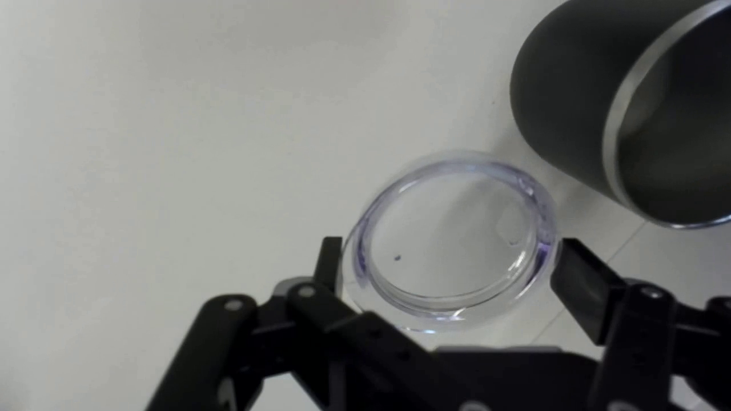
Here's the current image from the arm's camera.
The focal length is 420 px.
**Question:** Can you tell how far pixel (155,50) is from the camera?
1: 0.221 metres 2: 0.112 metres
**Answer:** 1: 0.221 metres

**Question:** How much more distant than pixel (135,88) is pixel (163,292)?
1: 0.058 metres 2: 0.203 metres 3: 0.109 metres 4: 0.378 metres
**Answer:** 1: 0.058 metres

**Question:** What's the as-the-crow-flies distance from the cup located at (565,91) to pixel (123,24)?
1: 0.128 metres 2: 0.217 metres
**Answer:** 2: 0.217 metres

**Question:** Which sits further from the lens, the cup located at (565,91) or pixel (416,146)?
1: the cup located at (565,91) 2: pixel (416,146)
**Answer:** 2: pixel (416,146)

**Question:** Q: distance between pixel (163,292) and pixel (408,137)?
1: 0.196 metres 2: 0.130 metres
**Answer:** 1: 0.196 metres

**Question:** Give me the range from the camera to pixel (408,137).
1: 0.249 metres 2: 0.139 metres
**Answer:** 1: 0.249 metres

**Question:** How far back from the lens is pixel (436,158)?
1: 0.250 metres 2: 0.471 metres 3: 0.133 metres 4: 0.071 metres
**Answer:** 1: 0.250 metres

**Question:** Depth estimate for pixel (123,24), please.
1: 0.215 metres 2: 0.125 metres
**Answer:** 1: 0.215 metres

